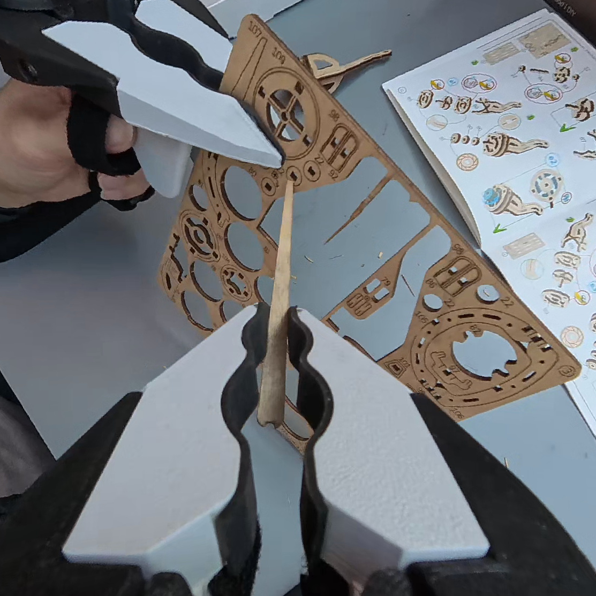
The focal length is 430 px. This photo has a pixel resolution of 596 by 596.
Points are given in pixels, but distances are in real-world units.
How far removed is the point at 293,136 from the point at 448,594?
153 millimetres

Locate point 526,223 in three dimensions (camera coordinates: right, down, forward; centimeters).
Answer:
(16.0, -4.9, 31.6)

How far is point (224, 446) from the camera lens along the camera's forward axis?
0.258 feet

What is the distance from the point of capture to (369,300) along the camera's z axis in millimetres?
181

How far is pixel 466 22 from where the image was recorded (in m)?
0.375

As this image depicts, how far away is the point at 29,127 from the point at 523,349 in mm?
241

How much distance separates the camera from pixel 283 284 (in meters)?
0.155

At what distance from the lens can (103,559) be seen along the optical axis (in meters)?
0.058

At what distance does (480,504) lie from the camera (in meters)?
0.068

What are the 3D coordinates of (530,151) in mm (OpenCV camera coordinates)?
(161, -98, 319)

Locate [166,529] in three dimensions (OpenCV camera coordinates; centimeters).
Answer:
(-2.1, 3.6, 6.3)

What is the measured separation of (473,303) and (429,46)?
0.295 m

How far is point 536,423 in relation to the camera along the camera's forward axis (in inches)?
10.96

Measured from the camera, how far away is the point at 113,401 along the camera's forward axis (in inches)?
11.82

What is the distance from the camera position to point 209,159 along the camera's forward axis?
196 mm
